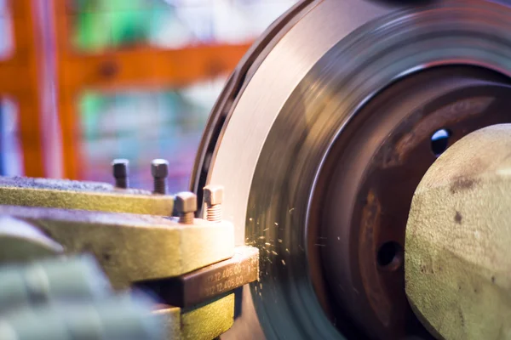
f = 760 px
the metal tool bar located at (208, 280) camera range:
15 inches
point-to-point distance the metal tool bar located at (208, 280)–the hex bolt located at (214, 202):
2 inches
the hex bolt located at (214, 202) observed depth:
16 inches
